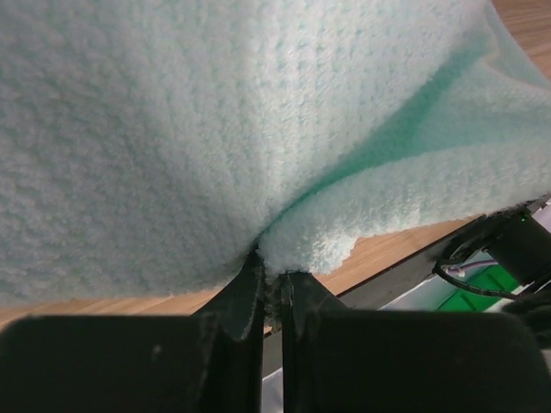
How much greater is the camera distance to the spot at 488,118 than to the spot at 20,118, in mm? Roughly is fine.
56 mm

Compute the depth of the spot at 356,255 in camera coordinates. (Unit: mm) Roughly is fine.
249 mm

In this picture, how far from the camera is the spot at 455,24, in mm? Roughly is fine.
110 mm

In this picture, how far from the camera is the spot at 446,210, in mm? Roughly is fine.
126 mm

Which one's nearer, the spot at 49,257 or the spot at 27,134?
the spot at 27,134

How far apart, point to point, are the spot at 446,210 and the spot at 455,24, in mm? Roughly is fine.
59 mm

